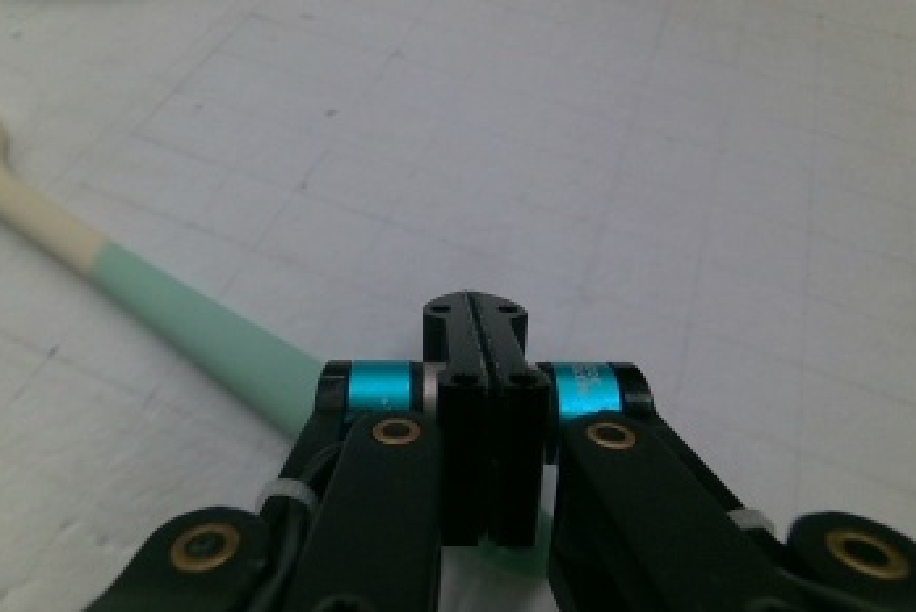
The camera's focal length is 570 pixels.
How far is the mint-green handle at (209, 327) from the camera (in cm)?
11.4
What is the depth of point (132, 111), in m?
0.15
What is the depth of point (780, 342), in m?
0.12
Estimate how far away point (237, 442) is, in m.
0.10
